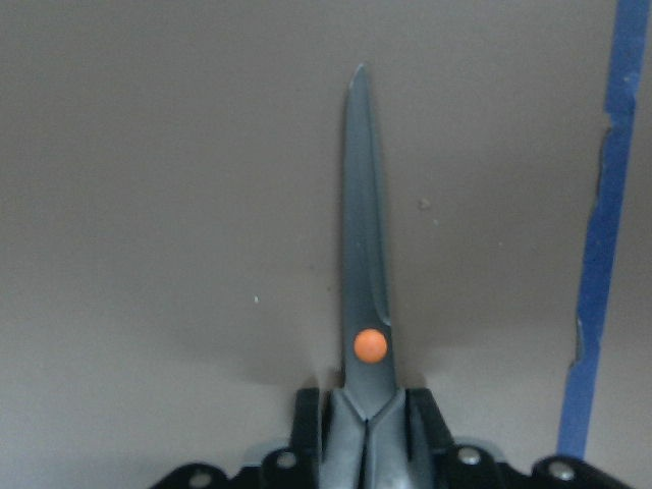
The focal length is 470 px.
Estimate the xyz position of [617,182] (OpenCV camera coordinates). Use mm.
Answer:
(89, -20, 145)

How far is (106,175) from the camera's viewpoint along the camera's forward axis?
0.457 ft

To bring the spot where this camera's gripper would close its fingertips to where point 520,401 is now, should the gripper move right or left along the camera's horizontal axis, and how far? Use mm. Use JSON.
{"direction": "right", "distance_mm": 51}

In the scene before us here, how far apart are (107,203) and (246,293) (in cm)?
4.9

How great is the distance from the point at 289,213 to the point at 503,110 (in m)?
0.071

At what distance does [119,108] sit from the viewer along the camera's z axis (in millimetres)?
137

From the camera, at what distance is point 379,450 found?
0.463 feet

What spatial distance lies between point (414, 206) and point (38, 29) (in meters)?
0.119

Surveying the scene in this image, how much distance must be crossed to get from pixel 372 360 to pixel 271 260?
0.141ft

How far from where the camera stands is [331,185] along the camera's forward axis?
0.466 ft

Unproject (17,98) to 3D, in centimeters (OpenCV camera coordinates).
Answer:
(-8.9, -4.3, 13.5)

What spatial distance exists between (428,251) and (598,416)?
81 mm

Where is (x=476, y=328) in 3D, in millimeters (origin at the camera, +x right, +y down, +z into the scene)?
(47, 26, 151)

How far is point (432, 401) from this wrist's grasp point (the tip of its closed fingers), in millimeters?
27

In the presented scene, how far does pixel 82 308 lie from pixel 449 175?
4.70 inches

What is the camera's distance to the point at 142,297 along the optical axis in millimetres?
145

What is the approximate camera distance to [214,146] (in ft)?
0.457

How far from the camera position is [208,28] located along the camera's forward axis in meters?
0.134

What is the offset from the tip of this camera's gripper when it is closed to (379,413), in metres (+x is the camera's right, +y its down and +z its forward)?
(0.004, -0.007, -0.017)

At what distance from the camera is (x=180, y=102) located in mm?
137

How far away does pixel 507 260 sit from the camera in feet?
0.484
